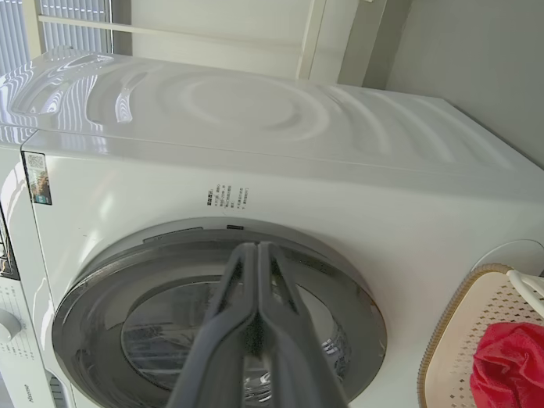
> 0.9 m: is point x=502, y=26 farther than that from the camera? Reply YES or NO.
NO.
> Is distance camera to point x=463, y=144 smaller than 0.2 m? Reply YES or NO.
NO.
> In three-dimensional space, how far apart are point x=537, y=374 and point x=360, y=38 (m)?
The distance is about 0.930 m.
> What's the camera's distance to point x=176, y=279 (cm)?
Estimated at 46.7 cm.
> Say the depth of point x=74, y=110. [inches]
Depth: 18.4 in.
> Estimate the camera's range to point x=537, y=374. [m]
Roughly 0.412 m.
